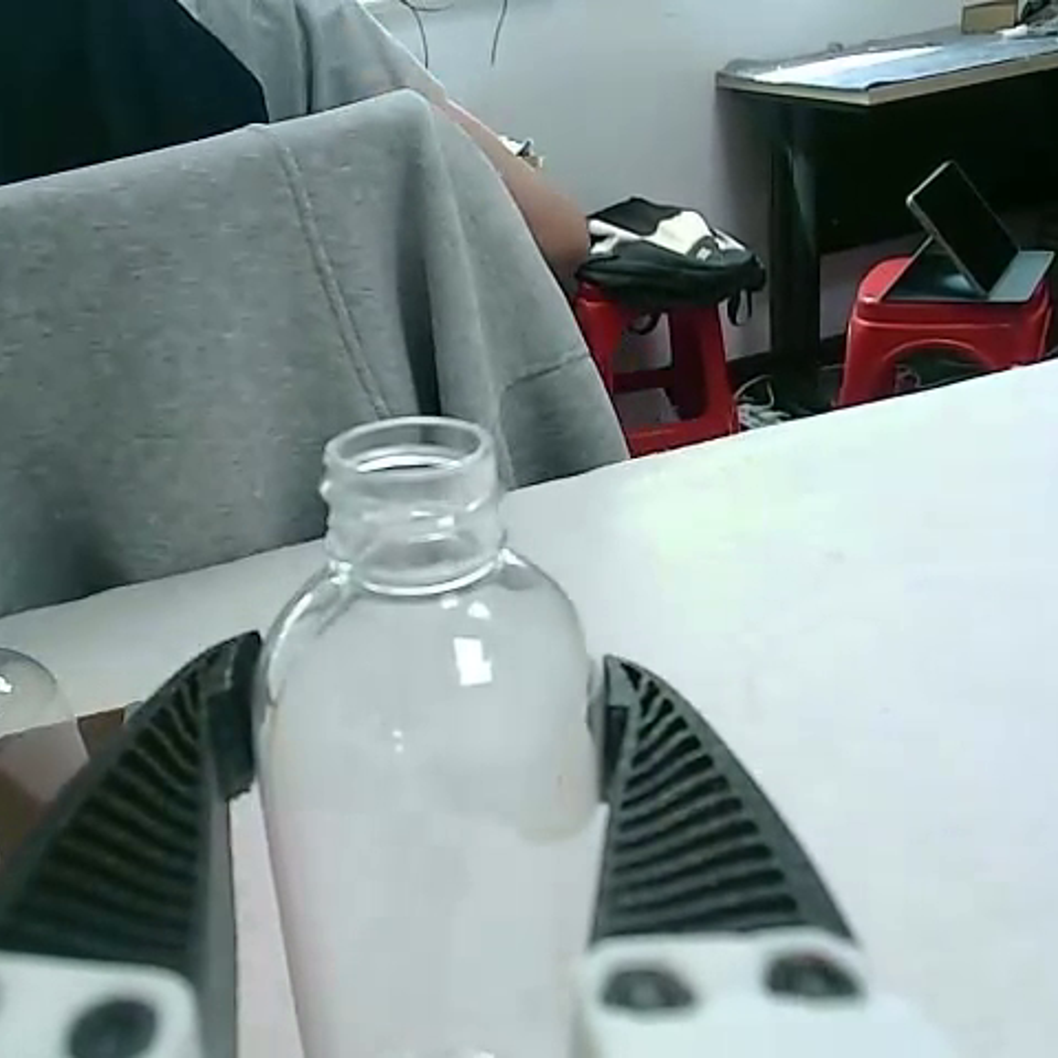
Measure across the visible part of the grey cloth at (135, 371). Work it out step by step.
Actual size ≈ 19.4 cm
Endpoints: (86, 171), (184, 569)
Apparent size = √((184 − 86)² + (569 − 171)²) = 410 px
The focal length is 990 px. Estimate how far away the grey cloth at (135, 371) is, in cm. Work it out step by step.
Depth = focal length × actual size / apparent size = 990 × 19.4 / 410 = 46.8 cm
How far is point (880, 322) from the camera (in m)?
1.75
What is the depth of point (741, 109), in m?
2.27
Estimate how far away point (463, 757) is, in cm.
11.8
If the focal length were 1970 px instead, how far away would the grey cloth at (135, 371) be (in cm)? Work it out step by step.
Depth = focal length × actual size / apparent size = 1970 × 19.4 / 410 = 93.2 cm
